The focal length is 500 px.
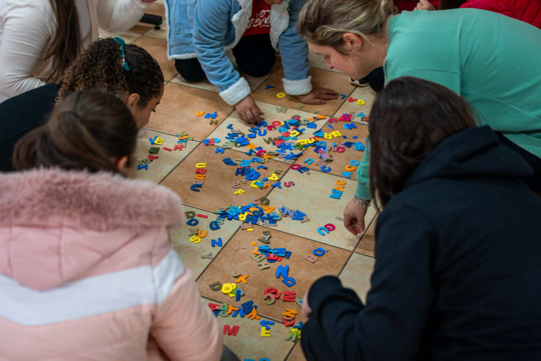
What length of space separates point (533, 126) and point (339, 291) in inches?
33.4

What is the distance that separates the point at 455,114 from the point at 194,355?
0.70 meters

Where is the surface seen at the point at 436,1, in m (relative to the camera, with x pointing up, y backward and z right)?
(0.92, -2.56, 0.86)

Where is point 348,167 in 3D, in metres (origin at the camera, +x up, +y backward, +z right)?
(0.06, -2.22, 0.35)

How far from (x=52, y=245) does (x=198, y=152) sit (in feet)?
4.97

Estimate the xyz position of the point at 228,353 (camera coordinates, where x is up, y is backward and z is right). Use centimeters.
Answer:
(-45, -129, -11)

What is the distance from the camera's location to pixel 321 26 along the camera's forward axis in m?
1.56

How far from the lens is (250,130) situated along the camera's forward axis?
2477 millimetres

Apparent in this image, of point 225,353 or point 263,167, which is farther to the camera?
point 263,167

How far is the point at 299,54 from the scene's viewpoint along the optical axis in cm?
265

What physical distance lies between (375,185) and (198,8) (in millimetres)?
1734

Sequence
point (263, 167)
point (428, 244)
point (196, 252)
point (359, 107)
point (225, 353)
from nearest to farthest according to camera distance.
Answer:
point (428, 244) → point (225, 353) → point (196, 252) → point (263, 167) → point (359, 107)

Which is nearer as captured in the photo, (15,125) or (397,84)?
(397,84)

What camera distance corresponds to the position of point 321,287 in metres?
1.08

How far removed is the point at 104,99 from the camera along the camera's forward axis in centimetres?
99

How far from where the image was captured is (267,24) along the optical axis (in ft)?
8.90

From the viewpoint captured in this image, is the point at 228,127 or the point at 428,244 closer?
the point at 428,244

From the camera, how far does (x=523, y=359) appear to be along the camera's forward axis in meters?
0.87

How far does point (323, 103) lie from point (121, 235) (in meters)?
1.93

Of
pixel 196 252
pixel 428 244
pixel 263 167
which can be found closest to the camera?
pixel 428 244

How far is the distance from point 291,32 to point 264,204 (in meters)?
1.08

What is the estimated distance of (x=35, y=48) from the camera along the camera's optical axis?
5.97 ft

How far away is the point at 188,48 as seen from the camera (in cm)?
276
